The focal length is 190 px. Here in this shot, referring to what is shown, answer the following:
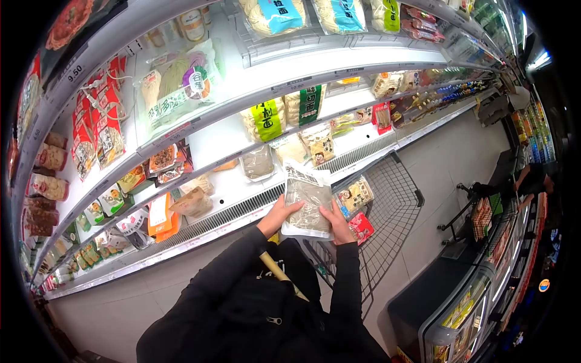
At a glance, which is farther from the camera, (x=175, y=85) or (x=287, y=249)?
(x=287, y=249)

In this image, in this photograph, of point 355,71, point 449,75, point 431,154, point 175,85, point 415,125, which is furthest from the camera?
point 431,154

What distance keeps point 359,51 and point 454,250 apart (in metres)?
2.13

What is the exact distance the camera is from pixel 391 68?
1.434ft

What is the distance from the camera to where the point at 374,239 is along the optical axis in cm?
95.7

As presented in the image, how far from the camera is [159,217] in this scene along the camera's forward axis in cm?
74.5

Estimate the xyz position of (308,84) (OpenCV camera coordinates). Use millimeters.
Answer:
(39, -226, 390)

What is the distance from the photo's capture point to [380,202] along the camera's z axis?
3.510ft

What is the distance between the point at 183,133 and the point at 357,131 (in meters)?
1.04

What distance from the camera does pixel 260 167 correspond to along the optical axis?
95.0 centimetres

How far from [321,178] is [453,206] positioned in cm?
217.6

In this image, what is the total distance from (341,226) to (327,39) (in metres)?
0.49

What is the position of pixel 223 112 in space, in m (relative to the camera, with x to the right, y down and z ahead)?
(-0.145, -0.145, 0.357)

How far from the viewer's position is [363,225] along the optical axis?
1.03 m

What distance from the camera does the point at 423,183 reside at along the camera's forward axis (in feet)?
4.47

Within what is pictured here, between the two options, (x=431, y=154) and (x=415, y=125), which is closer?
(x=415, y=125)

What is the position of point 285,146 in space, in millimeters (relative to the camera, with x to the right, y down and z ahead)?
(-34, -176, 929)

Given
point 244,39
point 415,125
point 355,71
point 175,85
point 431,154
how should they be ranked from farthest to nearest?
point 431,154 → point 415,125 → point 355,71 → point 244,39 → point 175,85

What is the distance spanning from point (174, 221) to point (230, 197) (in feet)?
1.07

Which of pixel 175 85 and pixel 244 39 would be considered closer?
pixel 175 85

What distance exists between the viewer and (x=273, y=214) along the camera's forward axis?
43.7 centimetres

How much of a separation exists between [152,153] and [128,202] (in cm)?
39.7

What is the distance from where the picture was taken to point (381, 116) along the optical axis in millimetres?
1074
